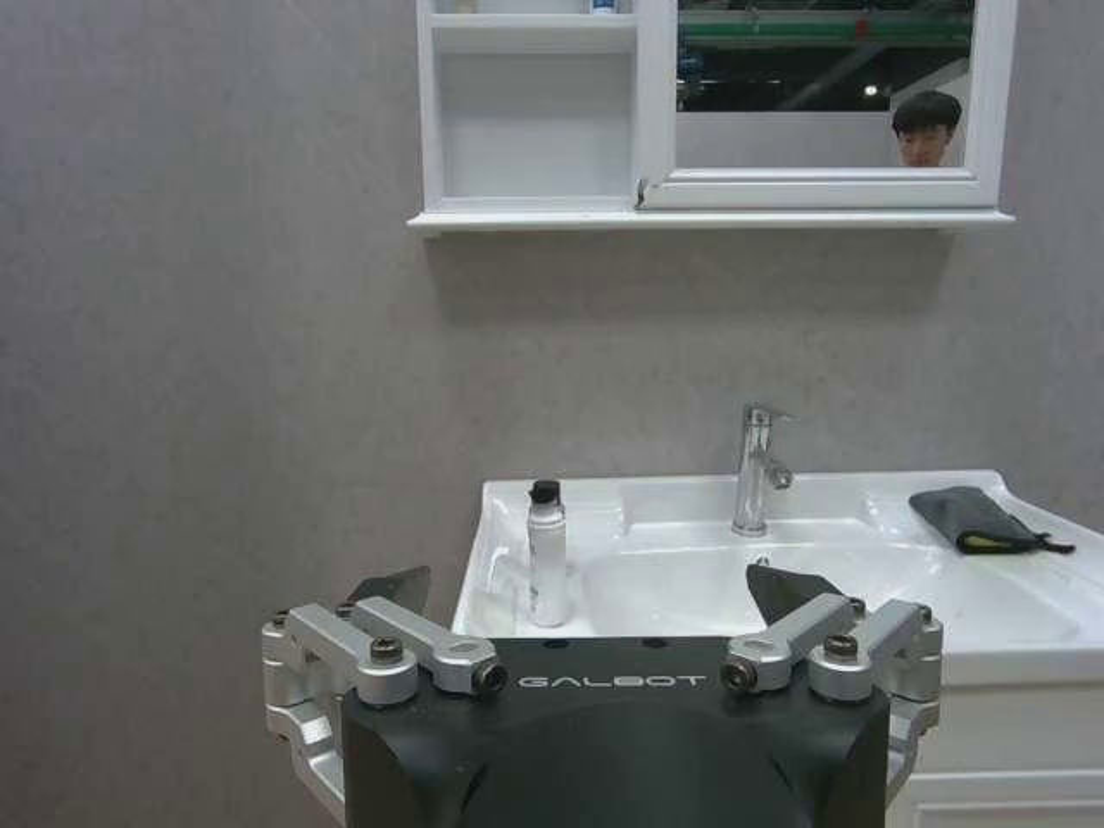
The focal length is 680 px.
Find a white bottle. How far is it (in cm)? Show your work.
Pixel: (549, 608)
Opposite edges: (546, 480), (549, 626)
Span in pixels = √((549 − 546)² + (626 − 480)²) = 146 px
True span ≈ 15.6 cm
Distance = focal length × true span / span in pixels = 680 × 15.6 / 146 = 72.7 cm
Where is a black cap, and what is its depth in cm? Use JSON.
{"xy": [545, 490], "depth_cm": 70.4}
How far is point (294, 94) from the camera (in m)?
0.944
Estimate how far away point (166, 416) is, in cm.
101.8
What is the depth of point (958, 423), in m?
1.054
